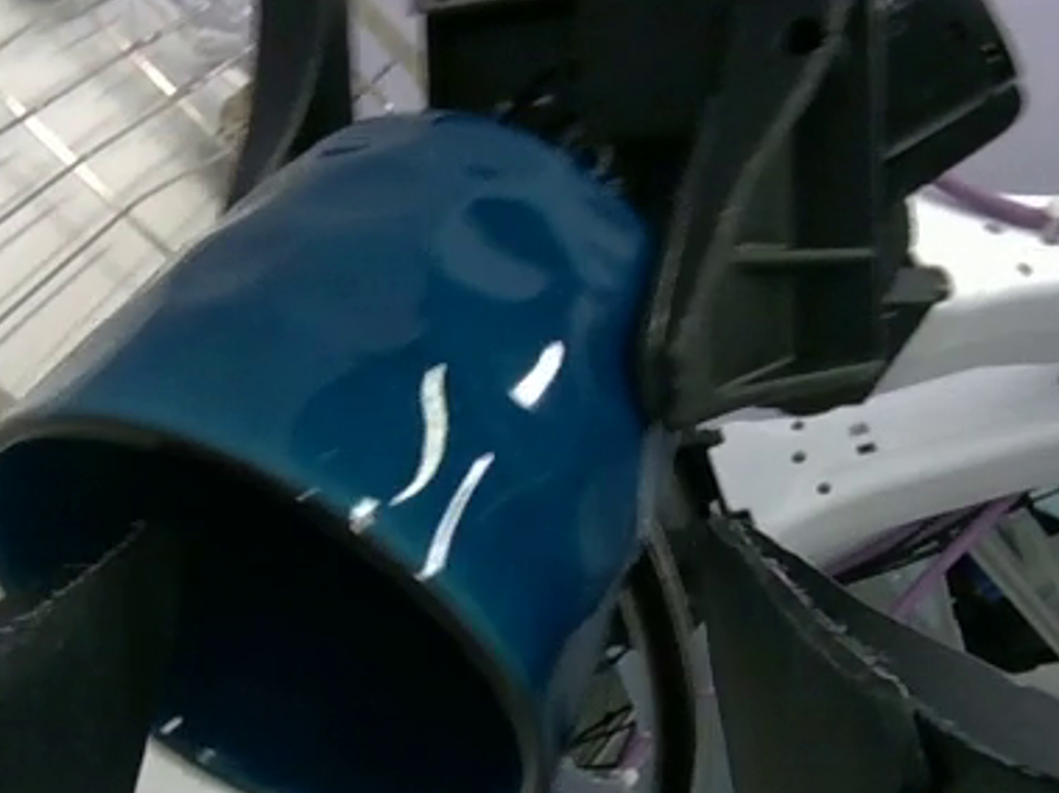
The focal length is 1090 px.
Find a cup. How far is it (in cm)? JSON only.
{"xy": [370, 395], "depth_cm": 12.6}
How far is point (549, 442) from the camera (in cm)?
13.9
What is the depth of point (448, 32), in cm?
25.1
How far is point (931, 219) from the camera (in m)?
0.37
